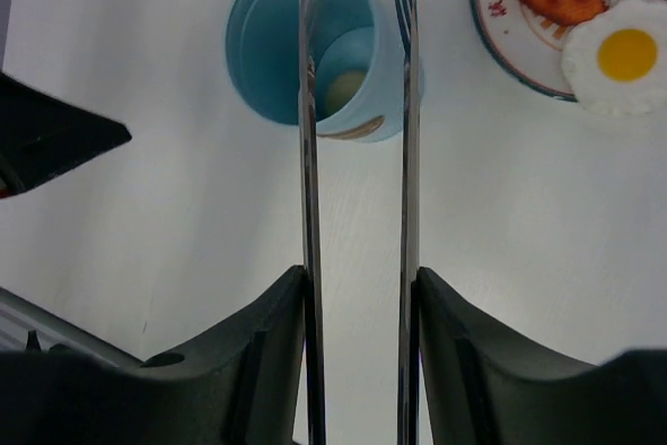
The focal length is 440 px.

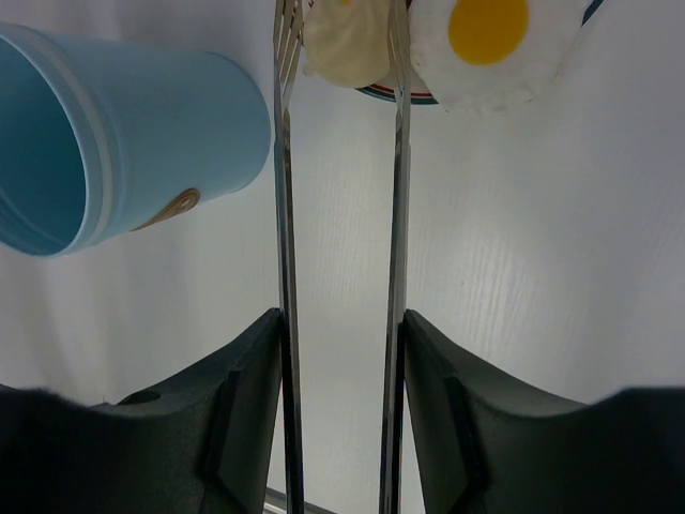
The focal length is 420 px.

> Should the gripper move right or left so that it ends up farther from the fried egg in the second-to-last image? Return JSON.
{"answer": "left"}
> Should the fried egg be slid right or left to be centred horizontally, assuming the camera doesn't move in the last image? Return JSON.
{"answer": "left"}
